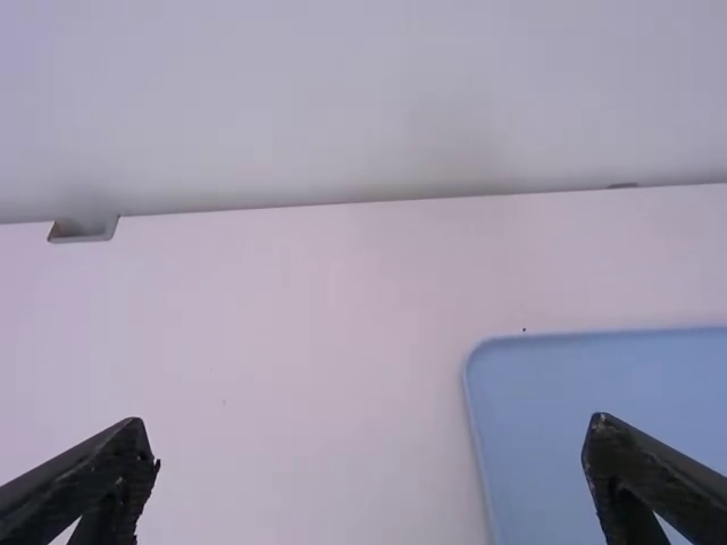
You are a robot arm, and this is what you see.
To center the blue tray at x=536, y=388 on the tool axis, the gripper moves 0.130 m right and 0.153 m down.
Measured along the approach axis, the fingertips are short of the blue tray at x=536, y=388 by 0.200 m.
